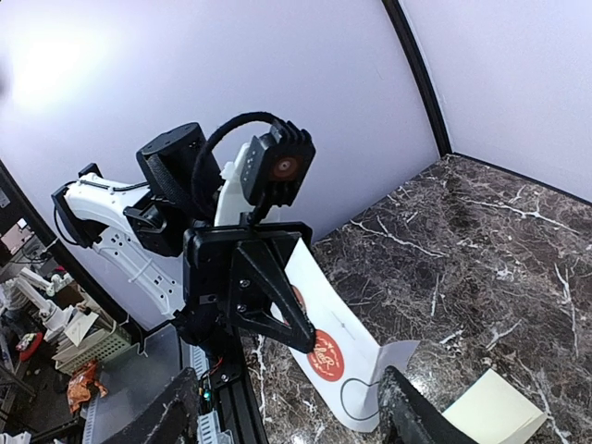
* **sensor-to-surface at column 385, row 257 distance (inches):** 24.1
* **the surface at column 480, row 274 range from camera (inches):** 18.1
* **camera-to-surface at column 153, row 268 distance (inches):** 20.1
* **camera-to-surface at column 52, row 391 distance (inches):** 82.4
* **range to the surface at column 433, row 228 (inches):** 23.8
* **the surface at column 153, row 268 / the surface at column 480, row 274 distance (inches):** 21.9
